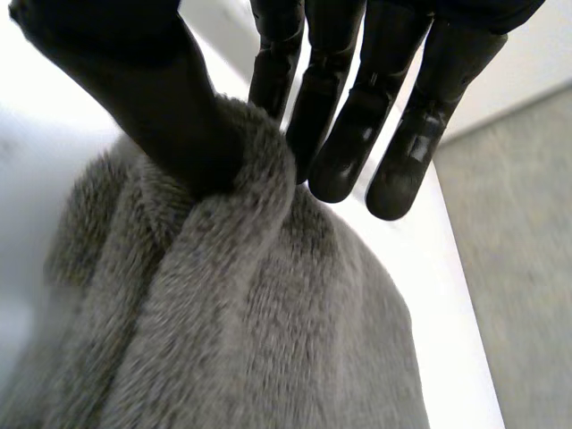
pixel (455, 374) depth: 0.435 m
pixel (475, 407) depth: 0.445 m
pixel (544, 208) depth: 0.616 m
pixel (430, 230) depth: 0.584 m
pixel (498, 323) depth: 0.581 m
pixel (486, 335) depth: 0.583 m
